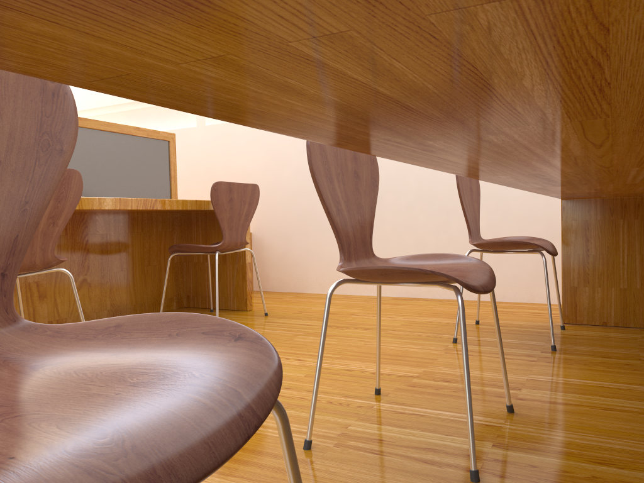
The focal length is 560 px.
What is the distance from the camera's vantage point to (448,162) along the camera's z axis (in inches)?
24.8

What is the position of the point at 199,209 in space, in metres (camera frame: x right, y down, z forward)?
(-0.60, -0.16, 2.72)

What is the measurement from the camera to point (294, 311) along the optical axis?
303 centimetres

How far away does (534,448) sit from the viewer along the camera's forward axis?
1.19 m

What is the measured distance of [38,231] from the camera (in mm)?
1745

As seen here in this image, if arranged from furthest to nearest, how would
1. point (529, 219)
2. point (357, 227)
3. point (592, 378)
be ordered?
point (529, 219), point (592, 378), point (357, 227)

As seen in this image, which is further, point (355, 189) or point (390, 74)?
point (355, 189)

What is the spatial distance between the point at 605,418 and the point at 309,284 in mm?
2542

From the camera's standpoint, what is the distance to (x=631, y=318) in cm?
237

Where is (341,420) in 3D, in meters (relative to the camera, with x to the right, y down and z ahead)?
(0.05, 0.44, 1.38)

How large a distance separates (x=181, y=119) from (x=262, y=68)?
4508mm

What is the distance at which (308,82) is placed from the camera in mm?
244

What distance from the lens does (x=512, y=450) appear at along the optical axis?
1176 mm

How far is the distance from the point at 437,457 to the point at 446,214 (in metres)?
2.30

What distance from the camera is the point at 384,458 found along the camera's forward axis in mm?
1153

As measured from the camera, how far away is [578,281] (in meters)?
2.46

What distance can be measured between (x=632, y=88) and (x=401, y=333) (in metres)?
2.17

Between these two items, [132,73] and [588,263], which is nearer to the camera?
[132,73]

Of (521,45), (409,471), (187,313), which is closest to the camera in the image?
(521,45)

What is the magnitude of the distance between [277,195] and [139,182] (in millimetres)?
1064

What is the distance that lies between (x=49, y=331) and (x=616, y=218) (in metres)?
2.37

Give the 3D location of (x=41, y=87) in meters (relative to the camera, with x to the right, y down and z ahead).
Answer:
(-0.32, -0.18, 0.64)

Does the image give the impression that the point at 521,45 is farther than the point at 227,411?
No
